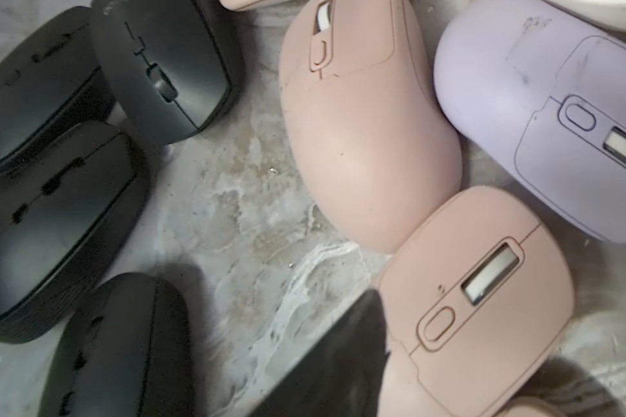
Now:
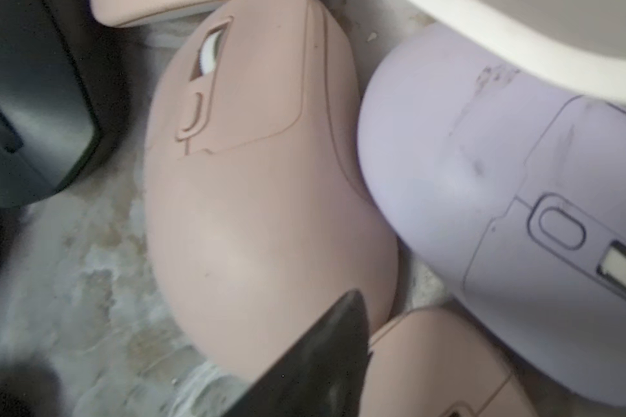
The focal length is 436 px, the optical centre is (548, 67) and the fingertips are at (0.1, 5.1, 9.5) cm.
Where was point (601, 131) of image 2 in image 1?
[606, 58]
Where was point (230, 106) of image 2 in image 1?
[346, 47]
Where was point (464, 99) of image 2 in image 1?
[515, 36]
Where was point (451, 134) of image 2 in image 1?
[506, 59]
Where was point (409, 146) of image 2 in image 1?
[473, 64]
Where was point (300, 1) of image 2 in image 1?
out of view
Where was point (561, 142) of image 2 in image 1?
[579, 64]
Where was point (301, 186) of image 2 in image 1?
[396, 100]
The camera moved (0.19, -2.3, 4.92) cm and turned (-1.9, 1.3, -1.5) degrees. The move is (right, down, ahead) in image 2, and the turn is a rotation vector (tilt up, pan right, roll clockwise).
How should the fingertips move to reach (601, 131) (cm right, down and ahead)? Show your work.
In image 1: (606, 58)
Lens distortion: small
Corrected for the turn = (606, 58) rotated by (1.9, -1.3, 1.5) degrees = (596, 45)
Shift in y = 45 - 131 = -86 px
Pixels from centre = 45 - 67 = -22 px
Depth = (focal length · move down - pixels from centre · move ahead) / shift = (436 · (-2.3) - (-22) · 4.92) / (-86) = (-1002.8 - (-108.24)) / (-86) = -894.56 / (-86) = 10.4 cm
Right of the camera = (x - centre x) · depth / focal length = (601 - 548) · 10.4 / 436 = 1.3 cm
Down from the camera = (y - centre y) · depth / focal length = (131 - 67) · 10.4 / 436 = 1.5 cm
From the fingertips = (right, down, depth) - fingertips = (1.3, 1.5, 10.4) - (0.1, 5.1, 9.5) = (1.2, -3.6, 0.9) cm
Between the fingers? no
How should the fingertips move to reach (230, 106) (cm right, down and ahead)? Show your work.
In image 1: (346, 47)
Lens distortion: small
Corrected for the turn = (346, 47) rotated by (1.9, -1.3, 1.5) degrees = (334, 27)
Shift in x = 334 - 230 = 104 px
Pixels from centre = 334 - 548 = -214 px
Depth = (focal length · move right - pixels from centre · move ahead) / shift = (436 · 0.19 - (-214) · 4.92) / 104 = (82.84 - (-1052.88)) / 104 = 1135.72 / 104 = 10.9 cm
Right of the camera = (x - centre x) · depth / focal length = (230 - 548) · 10.9 / 436 = -8.0 cm
Down from the camera = (y - centre y) · depth / focal length = (106 - 67) · 10.9 / 436 = 1.0 cm
From the fingertips = (right, down, depth) - fingertips = (-8.0, 1.0, 10.9) - (0.1, 5.1, 9.5) = (-8.1, -4.1, 1.4) cm
Between the fingers? no
